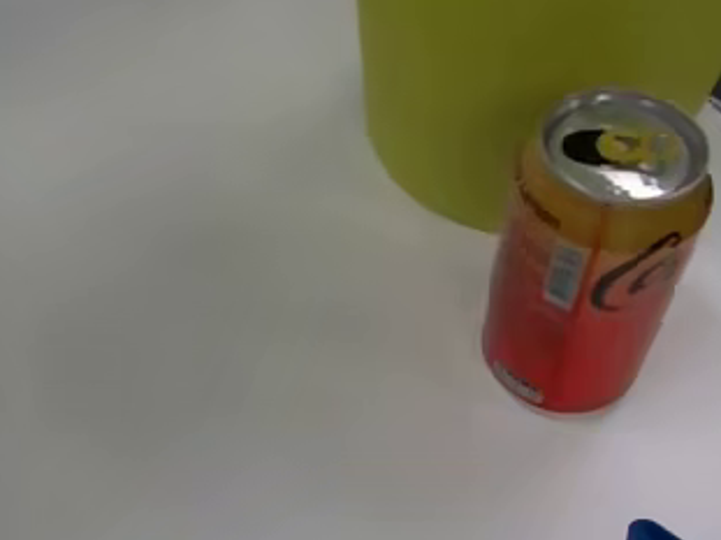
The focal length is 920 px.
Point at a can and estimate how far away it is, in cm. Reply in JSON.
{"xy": [594, 281], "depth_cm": 29.9}
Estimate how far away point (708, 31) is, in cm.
33.9
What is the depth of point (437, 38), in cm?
36.4
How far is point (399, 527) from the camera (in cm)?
34.9
